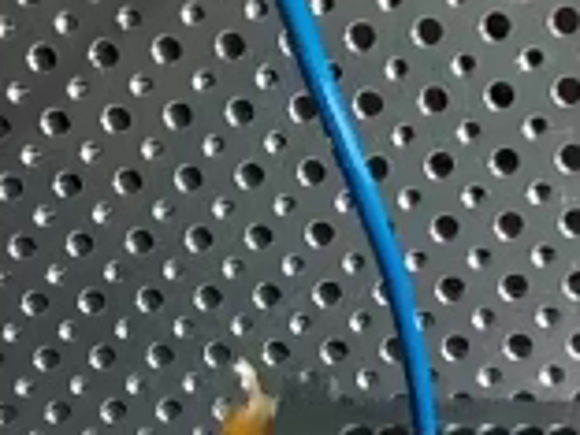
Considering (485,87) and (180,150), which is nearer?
(485,87)

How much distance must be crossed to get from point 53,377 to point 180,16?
0.434 feet

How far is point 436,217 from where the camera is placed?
0.341 metres

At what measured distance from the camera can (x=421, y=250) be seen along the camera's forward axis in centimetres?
34.5

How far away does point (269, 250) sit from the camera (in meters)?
0.359

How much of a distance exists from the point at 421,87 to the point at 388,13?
23 millimetres

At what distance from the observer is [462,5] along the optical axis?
32.2 cm

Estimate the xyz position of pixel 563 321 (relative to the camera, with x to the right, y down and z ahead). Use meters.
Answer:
(0.084, 0.032, 0.339)

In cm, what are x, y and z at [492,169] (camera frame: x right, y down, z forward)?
(6.1, -1.5, 33.3)

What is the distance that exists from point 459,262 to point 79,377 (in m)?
0.139

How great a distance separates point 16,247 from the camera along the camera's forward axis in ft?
1.264

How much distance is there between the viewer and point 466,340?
35.0cm

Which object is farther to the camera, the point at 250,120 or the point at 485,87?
the point at 250,120

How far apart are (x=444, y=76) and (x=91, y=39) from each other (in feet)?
0.355

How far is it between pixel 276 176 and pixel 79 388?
0.107 meters

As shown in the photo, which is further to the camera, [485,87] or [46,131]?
[46,131]

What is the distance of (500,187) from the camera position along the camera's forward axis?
333mm

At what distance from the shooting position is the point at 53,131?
0.370 metres

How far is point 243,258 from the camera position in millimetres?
362

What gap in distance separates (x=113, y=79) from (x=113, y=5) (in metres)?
0.022

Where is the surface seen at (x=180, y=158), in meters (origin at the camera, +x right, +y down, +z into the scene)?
(-0.034, -0.018, 0.358)
